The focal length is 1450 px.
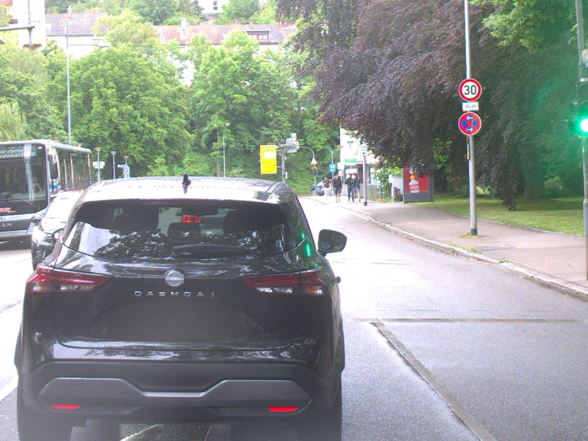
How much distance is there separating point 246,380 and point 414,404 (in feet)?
11.3

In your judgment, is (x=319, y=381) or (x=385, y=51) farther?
(x=385, y=51)

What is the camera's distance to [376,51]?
57748mm

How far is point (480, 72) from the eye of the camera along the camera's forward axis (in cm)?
4639

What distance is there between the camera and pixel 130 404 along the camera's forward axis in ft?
24.3

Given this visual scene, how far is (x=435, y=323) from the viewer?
1724 centimetres

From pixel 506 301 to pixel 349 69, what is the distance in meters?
38.3

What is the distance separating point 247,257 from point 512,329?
9143 millimetres

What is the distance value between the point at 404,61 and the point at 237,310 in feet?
162

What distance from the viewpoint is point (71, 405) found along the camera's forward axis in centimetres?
744

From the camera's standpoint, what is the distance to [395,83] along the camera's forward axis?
5364cm

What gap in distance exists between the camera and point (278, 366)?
24.6 feet

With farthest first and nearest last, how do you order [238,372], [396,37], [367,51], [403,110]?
[367,51] → [403,110] → [396,37] → [238,372]

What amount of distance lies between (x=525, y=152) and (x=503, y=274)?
2997cm

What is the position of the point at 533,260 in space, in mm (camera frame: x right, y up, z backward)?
(4585, -769, -28063)

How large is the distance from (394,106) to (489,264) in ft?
89.4

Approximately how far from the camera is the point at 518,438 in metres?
9.13

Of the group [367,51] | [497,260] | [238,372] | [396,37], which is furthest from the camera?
[367,51]

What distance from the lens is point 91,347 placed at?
7463mm

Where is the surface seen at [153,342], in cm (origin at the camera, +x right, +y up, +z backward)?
(-73, -63, -748)

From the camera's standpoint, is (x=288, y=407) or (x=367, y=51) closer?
(x=288, y=407)

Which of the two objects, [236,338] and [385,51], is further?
[385,51]

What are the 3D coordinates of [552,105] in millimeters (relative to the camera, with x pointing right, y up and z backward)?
(9128, 4045, -51559)
